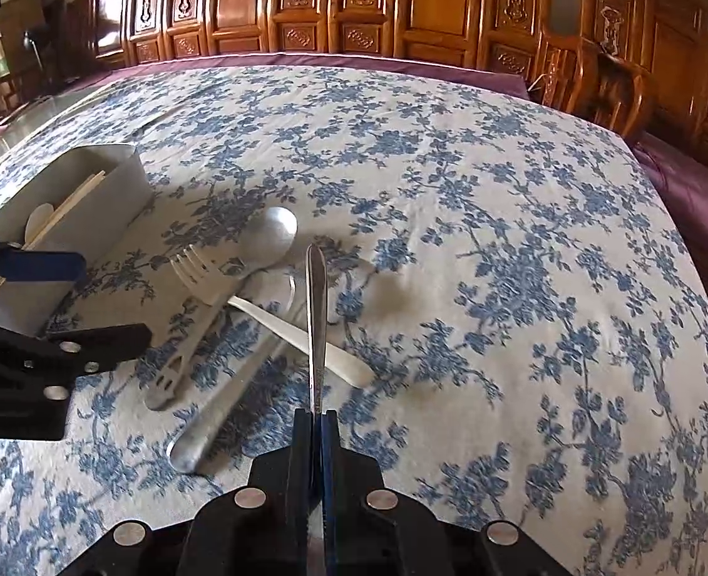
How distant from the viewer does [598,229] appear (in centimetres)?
31.5

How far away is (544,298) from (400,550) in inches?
9.12

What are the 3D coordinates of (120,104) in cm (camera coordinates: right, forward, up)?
(-40.8, 55.0, 34.7)

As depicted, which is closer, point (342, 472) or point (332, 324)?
point (342, 472)

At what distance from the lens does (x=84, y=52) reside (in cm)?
129.8

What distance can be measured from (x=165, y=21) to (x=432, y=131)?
1.458 meters

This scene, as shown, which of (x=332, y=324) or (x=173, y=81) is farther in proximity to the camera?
(x=173, y=81)

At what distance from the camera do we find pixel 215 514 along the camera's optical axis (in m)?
0.066

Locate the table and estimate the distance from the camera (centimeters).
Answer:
(536, 256), 27.9 centimeters

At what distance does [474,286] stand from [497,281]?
2.0cm

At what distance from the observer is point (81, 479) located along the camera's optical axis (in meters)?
0.150

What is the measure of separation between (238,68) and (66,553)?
2.508ft

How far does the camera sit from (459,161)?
1.225 feet

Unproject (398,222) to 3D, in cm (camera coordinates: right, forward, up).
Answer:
(3.5, 29.7, 5.1)

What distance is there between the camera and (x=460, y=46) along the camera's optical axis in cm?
101.7

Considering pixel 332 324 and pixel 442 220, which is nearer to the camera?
pixel 332 324

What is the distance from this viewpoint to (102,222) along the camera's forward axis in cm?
26.3

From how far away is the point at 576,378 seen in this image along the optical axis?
20.7 centimetres
